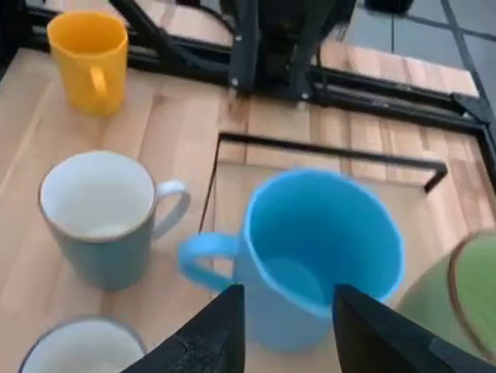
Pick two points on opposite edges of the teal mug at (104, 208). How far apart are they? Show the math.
Physical size ≈ 10.3 cm
Endpoints: (69, 260), (137, 163)
Size in pixels = √((137 - 69)² + (260 - 163)²) = 118 px
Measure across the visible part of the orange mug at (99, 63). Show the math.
Physical size ≈ 7.5 cm
Endpoints: (58, 63), (126, 63)
Size in pixels = 126 - 58 = 68 px
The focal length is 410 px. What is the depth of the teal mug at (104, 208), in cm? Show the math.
Depth = focal length · physical size / size in pixels = 410 · 10.3 / 118 = 35.8 cm
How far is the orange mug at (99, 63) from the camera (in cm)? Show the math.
Depth = focal length · physical size / size in pixels = 410 · 7.5 / 68 = 45.2 cm
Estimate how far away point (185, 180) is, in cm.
51.1
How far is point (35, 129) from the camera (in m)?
0.504
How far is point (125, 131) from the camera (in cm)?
53.2
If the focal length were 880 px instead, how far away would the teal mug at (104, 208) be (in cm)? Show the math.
Depth = focal length · physical size / size in pixels = 880 · 10.3 / 118 = 76.8 cm
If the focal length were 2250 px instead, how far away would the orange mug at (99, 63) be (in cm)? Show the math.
Depth = focal length · physical size / size in pixels = 2250 · 7.5 / 68 = 248.2 cm
